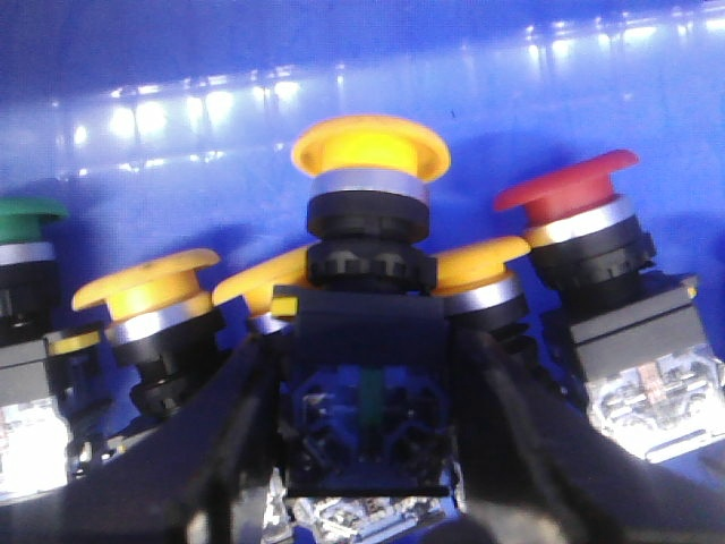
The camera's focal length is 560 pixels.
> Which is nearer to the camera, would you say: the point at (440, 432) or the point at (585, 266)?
the point at (440, 432)
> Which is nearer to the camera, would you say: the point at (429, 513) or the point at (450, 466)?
the point at (450, 466)
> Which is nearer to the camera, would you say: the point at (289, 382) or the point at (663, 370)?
the point at (289, 382)
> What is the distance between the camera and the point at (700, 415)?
13.9 centimeters
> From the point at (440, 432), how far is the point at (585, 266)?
6.3 centimeters
